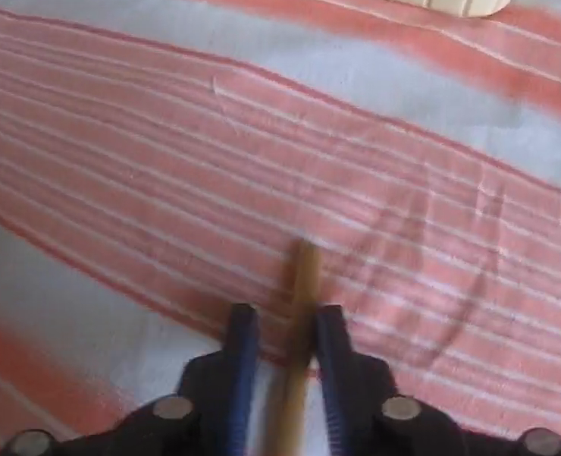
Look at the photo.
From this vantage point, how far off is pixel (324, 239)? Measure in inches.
5.3
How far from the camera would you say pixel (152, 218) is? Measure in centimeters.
13.7
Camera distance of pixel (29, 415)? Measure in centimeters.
12.0
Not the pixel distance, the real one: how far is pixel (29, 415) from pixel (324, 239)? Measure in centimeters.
10.6
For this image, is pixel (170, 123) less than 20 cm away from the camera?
yes
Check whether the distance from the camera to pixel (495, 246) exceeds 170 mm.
no
